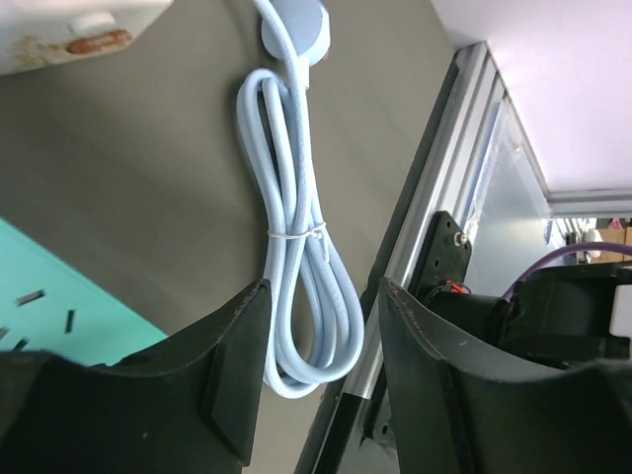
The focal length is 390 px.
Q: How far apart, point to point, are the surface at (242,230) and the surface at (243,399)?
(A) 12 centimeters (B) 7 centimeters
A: A
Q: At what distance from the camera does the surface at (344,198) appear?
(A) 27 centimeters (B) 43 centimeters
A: A
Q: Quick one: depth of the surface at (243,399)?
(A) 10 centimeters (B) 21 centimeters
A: A
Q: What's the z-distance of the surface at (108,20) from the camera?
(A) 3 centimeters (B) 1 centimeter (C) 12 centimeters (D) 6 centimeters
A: C
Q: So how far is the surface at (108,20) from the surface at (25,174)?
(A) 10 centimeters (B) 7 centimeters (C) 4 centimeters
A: B
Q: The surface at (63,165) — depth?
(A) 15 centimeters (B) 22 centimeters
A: A
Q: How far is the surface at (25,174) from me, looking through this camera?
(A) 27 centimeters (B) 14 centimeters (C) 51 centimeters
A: B
